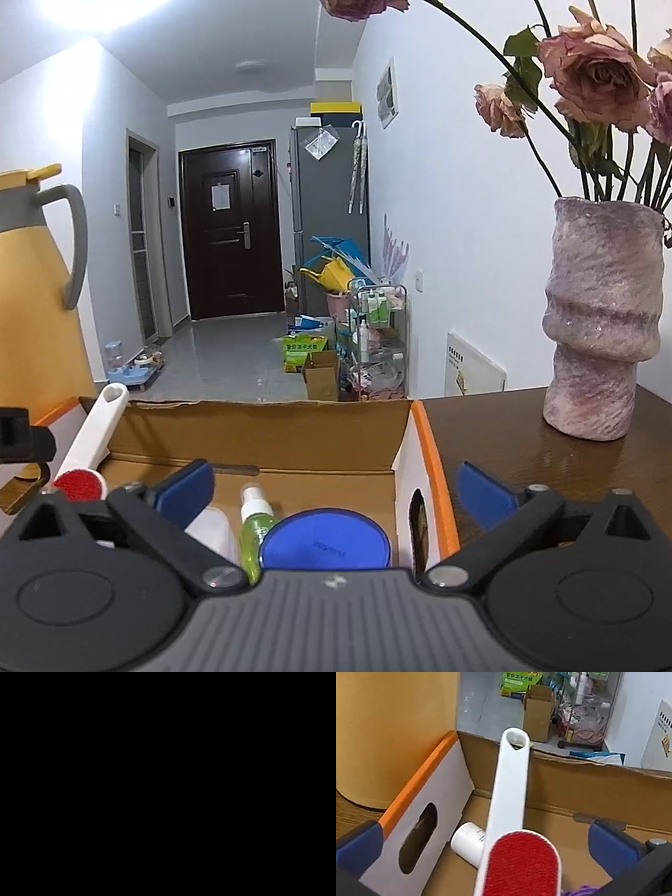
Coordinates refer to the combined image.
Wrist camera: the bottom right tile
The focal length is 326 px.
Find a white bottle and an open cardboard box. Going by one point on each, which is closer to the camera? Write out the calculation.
White bottle: at (467, 840), depth ≈ 25.4 cm
Open cardboard box: at (639, 797), depth ≈ 29.9 cm
Comparison: 25.4 < 29.9
Closer to the camera: white bottle
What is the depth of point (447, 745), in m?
0.293
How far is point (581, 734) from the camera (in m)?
2.004
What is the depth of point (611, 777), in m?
0.299
